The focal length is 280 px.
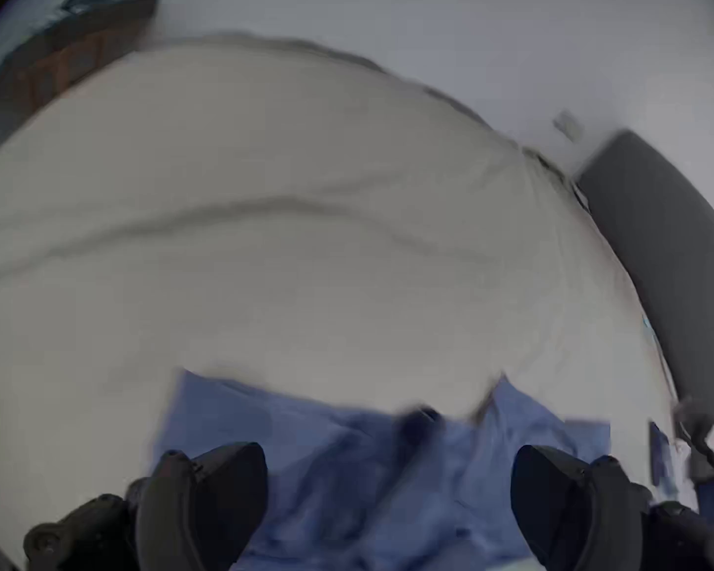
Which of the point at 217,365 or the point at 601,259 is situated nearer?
the point at 217,365

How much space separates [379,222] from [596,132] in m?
1.479

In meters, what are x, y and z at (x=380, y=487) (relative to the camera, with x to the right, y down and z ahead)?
(0.013, 0.146, 0.167)

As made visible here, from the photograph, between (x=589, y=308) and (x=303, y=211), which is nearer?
(x=303, y=211)

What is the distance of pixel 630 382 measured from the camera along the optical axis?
393 millimetres

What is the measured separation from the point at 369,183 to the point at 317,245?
0.155 m

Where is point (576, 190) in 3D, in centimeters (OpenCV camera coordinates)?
(112.6, -54.6, 112.1)

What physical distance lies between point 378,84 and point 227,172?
73.0 centimetres

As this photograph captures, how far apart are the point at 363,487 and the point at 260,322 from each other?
5.81 inches

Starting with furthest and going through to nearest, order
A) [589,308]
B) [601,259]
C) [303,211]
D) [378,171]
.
[601,259] > [589,308] > [378,171] > [303,211]

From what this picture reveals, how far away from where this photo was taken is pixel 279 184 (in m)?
0.315

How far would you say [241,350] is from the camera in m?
0.196

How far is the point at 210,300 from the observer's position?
8.27 inches

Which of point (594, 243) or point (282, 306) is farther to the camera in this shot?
point (594, 243)

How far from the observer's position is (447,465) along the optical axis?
18.4 centimetres

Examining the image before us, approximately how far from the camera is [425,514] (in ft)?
0.503

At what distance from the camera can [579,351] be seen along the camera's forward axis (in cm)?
35.8

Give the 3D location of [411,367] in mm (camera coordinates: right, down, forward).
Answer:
(48, 73, 238)

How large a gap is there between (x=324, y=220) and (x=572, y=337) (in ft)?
1.409

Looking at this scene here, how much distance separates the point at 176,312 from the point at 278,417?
0.376 ft

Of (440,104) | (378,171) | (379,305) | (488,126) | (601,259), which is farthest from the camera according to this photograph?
(488,126)

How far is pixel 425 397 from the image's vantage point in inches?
8.81

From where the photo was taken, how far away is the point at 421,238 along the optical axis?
1.155 feet
